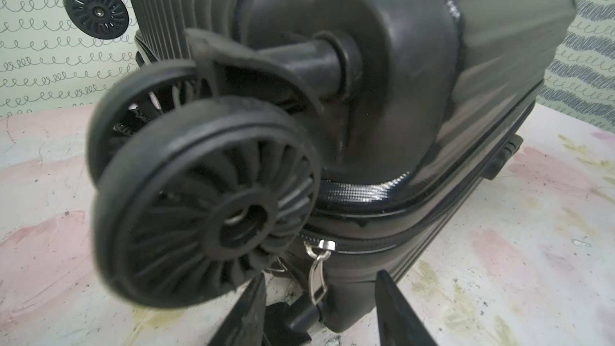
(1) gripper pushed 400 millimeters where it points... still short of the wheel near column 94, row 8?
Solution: no
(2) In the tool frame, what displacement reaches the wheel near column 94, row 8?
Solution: 23.2 centimeters left, 9.7 centimeters up and 21.9 centimeters forward
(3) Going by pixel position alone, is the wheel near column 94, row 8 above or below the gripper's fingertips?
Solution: above
